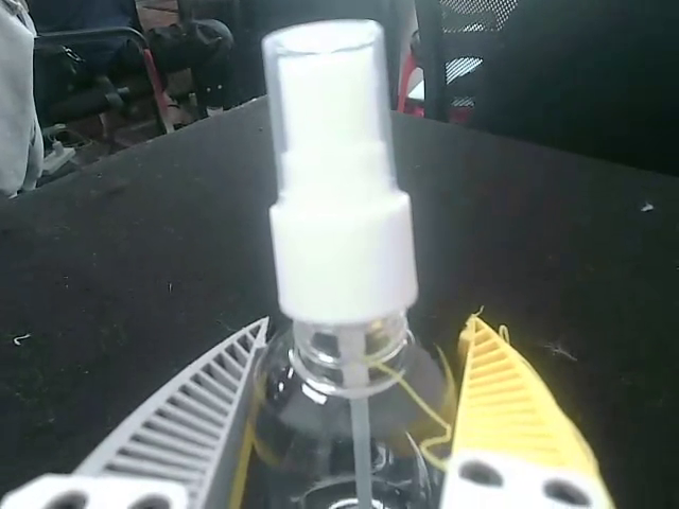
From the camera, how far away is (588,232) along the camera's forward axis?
0.911 ft

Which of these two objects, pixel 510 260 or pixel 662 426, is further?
pixel 510 260

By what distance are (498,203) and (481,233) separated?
0.130ft

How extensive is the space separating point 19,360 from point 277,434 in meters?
0.16

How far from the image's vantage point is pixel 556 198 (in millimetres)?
308

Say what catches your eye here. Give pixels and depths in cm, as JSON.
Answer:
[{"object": "bottle", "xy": [309, 407], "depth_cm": 10.0}]

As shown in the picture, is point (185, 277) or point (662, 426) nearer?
point (662, 426)

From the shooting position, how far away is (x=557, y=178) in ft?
1.08

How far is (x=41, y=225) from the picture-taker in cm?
29.5

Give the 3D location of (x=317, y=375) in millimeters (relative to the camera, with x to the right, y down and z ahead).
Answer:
(-2, 26, 100)

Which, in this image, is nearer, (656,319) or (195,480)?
(195,480)

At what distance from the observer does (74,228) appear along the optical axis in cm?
29.0

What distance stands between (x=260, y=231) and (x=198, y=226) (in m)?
0.04

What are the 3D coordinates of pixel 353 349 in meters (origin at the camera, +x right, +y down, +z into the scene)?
(0.005, 0.020, 0.096)

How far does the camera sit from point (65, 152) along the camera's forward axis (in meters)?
1.48

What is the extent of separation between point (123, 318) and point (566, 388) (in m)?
0.20

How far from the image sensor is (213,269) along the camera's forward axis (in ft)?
0.84

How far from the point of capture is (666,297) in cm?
23.2
